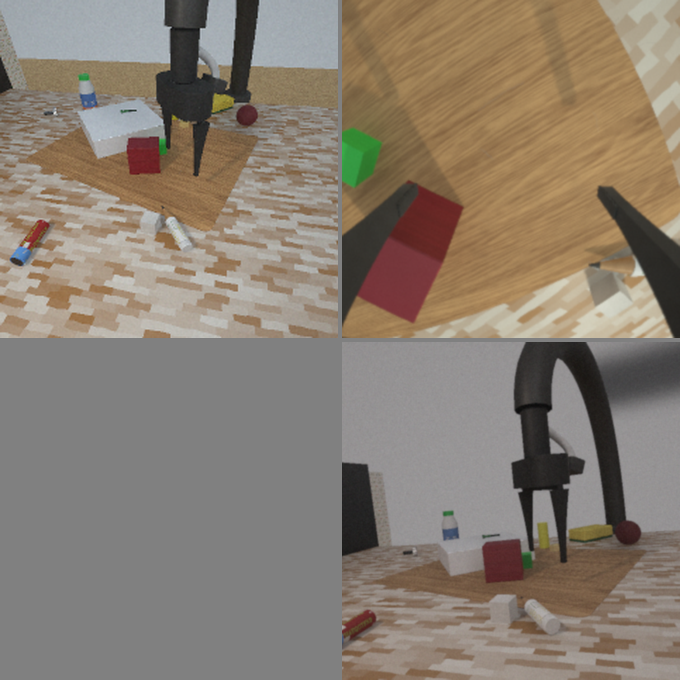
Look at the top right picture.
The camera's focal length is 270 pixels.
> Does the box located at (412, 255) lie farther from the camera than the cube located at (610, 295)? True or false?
False.
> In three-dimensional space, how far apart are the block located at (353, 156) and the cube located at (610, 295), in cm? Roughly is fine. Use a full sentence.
A straight line from the block located at (353, 156) to the cube located at (610, 295) would be 21 cm long.
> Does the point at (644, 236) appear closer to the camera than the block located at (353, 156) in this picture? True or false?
True.
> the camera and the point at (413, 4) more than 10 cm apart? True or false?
True.
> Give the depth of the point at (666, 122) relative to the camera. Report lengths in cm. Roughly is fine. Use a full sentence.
The camera is separated from the point at (666, 122) by 16 cm.
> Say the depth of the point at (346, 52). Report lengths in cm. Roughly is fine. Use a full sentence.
In this image, the depth of the point at (346, 52) is roughly 15 cm.
